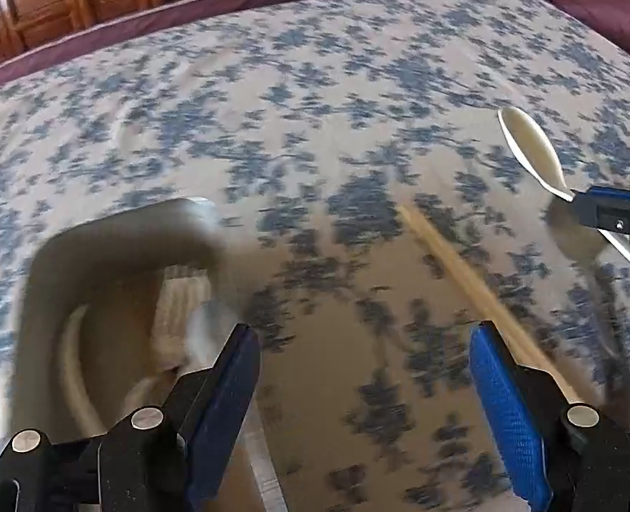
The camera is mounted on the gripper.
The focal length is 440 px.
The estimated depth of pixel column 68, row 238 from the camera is 233 mm.
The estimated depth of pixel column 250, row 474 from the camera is 191 mm.
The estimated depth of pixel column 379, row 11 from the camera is 534 mm.
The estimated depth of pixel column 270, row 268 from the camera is 269 mm.
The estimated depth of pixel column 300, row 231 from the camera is 285 mm.
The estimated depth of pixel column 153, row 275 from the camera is 267 mm.
